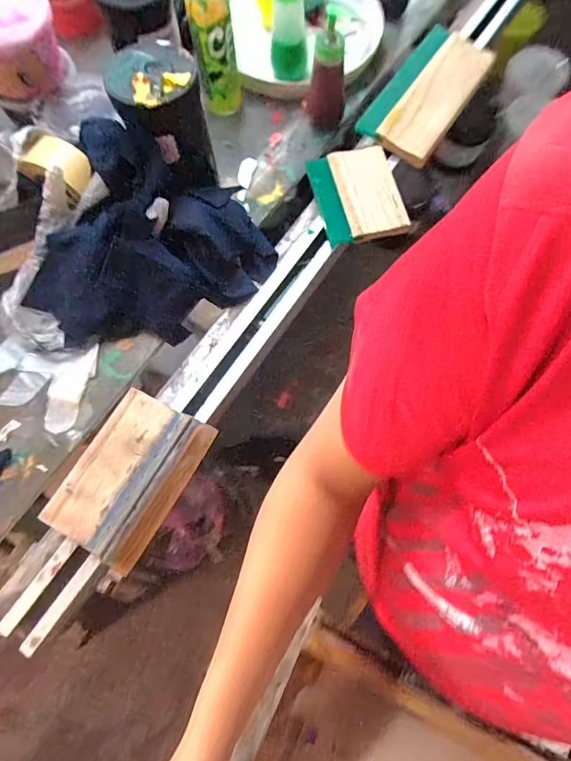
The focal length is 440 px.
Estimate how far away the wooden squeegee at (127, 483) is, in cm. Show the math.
Edge pixels: (178, 412), (82, 548)
Real size ≈ 19.3 cm
Apparent size = √((178 - 82)² + (548 - 412)²) = 166 px
Depth = focal length · real size / apparent size = 440 · 19.3 / 166 = 51.2 cm
